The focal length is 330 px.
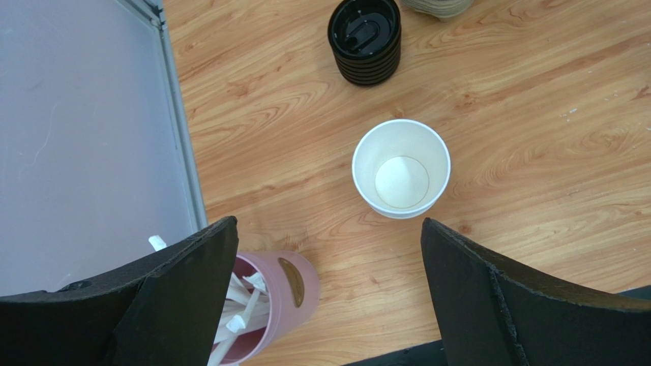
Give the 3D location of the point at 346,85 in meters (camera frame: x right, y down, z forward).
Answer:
(0.024, -0.150, 0.490)

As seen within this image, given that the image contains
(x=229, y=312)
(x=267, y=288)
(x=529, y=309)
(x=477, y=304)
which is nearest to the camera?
(x=529, y=309)

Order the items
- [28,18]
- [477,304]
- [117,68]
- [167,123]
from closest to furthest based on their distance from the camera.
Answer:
[477,304] → [28,18] → [117,68] → [167,123]

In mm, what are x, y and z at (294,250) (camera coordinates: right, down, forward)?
(-50, 91, 466)

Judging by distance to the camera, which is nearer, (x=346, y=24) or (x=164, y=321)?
(x=164, y=321)

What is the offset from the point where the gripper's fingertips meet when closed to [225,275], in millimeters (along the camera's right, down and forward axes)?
(-41, 17, -18)

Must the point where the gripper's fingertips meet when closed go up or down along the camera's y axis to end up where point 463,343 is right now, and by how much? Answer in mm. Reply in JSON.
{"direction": "down", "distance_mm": 30}

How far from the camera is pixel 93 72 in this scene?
473 millimetres

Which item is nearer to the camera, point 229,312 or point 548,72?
point 229,312

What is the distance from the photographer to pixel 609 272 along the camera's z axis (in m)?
0.369

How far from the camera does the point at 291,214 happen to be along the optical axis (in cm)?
47.7

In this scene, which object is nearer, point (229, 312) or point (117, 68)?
point (229, 312)

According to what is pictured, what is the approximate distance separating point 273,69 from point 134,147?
0.245m

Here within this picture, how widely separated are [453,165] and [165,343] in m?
0.408

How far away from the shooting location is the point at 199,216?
1.792 ft

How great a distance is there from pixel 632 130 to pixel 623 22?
14.0cm

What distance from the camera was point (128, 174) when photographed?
473mm

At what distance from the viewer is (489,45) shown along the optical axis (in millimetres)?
446

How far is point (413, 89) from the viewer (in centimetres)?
46.3

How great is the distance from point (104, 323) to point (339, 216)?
40.1 cm

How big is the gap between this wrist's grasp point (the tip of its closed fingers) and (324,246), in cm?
31.4

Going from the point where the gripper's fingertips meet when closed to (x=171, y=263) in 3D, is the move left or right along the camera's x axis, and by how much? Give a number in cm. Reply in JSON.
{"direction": "left", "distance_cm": 4.3}

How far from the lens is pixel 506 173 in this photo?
1.357 feet

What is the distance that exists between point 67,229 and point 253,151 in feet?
0.816

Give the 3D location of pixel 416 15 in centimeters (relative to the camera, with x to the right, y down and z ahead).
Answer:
(12.6, -25.0, 48.0)

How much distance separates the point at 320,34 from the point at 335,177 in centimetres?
23.1

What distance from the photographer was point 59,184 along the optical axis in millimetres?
370
